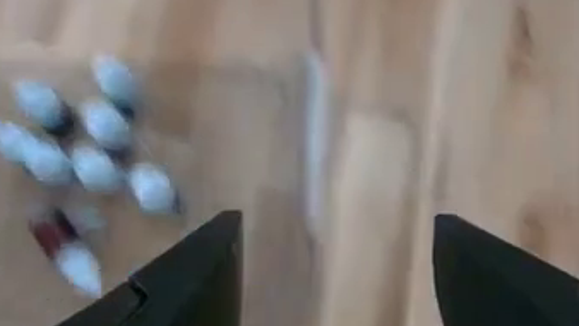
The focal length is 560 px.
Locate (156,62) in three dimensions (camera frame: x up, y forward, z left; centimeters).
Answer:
(5.9, 32.6, 7.8)

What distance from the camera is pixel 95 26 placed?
0.33 meters

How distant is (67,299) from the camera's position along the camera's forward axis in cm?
29.3

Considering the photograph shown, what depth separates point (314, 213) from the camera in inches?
11.99

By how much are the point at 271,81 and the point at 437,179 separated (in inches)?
4.33

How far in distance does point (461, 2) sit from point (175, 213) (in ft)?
0.69

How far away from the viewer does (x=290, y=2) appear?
0.34 metres

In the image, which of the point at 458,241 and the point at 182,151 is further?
the point at 182,151

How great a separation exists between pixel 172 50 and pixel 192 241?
0.26 meters

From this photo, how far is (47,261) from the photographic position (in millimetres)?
298

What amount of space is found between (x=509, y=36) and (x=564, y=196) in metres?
0.10

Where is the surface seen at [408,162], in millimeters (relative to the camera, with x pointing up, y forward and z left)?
(1, 311, -67)

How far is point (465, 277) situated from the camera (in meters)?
0.09

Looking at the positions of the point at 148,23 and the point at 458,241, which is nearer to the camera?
the point at 458,241

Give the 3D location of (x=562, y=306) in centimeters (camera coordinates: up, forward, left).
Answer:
(-1.8, 7.0, -3.5)

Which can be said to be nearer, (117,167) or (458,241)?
(458,241)

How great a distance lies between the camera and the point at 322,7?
0.34 m

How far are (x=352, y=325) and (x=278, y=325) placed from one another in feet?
0.12

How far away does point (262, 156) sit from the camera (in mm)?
312

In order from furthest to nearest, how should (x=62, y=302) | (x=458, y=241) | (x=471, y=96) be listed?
(x=471, y=96)
(x=62, y=302)
(x=458, y=241)

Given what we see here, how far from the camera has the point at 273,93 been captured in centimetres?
32.1

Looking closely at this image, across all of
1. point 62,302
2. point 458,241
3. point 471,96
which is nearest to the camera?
point 458,241
